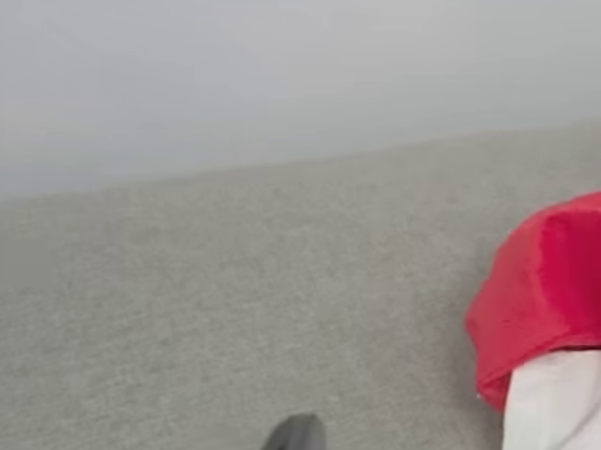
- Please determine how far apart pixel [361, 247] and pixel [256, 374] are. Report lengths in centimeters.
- 9.1 centimeters
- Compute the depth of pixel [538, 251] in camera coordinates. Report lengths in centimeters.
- 25.8 centimeters
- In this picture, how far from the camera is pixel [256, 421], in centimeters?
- 28.4 centimeters
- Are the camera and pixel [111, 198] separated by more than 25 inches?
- no
